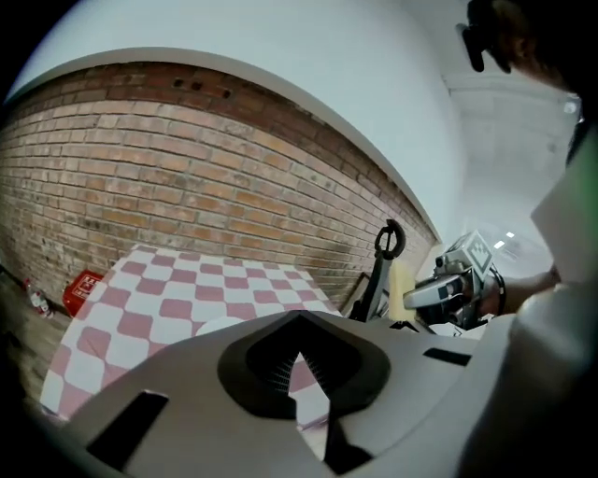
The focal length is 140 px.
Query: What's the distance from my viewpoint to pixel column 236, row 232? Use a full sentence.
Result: The distance from the camera to pixel column 236, row 232 is 567 millimeters.
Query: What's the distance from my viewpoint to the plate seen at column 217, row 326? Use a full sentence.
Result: The distance from the camera to the plate seen at column 217, row 326 is 293 millimeters.
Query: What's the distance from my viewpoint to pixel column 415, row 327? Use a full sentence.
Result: The distance from the camera to pixel column 415, row 327 is 665 millimeters.
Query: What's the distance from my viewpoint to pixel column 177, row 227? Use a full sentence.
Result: The distance from the camera to pixel column 177, row 227 is 453 millimeters.
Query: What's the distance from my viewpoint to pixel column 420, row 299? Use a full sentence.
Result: The distance from the camera to pixel column 420, row 299 is 166 millimeters.
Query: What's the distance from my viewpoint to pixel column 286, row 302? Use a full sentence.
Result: The distance from the camera to pixel column 286, row 302 is 473 millimeters.
